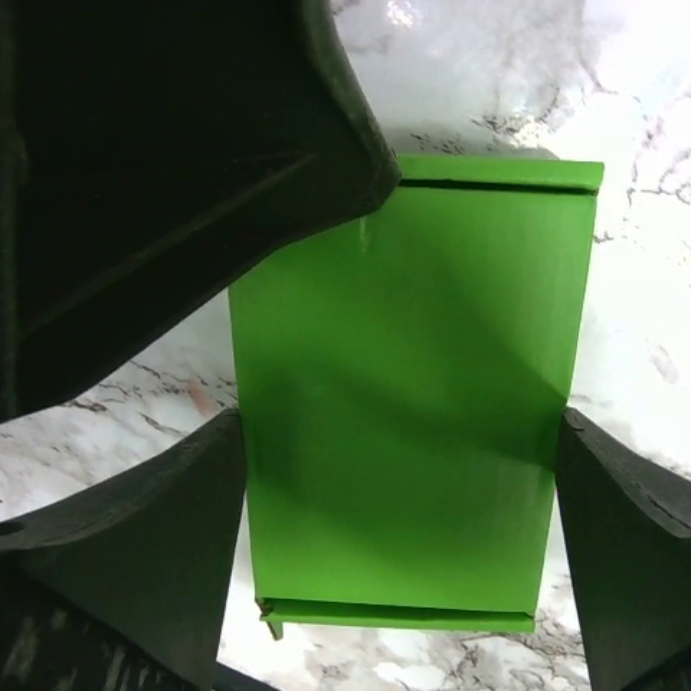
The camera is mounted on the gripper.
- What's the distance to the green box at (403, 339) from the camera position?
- Close to 13.9 cm.
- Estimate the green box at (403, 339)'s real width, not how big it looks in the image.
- 8.3 cm or so.
